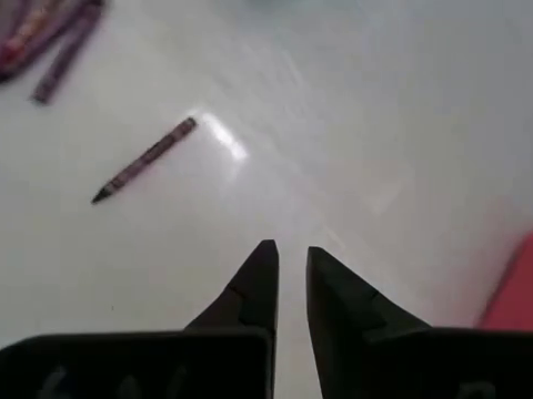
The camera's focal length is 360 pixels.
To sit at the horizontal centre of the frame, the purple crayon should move right.
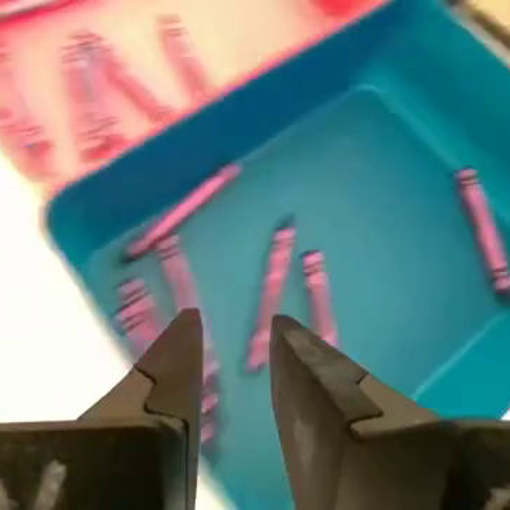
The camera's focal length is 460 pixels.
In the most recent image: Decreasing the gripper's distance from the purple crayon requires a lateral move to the right.
